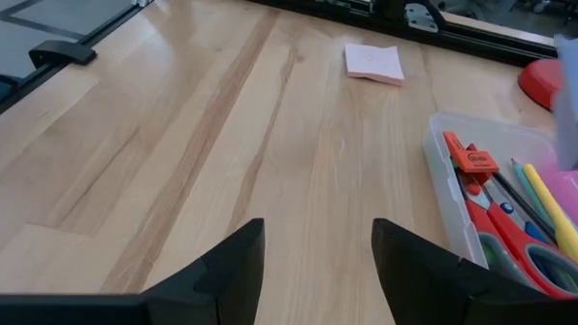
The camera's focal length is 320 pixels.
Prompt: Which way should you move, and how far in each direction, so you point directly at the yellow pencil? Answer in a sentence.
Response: Centering the claw on the yellow pencil means moving it 213 mm right and 83 mm down.

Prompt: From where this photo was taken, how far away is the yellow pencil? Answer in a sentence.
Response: From where the picture was taken, the yellow pencil is about 246 mm away.

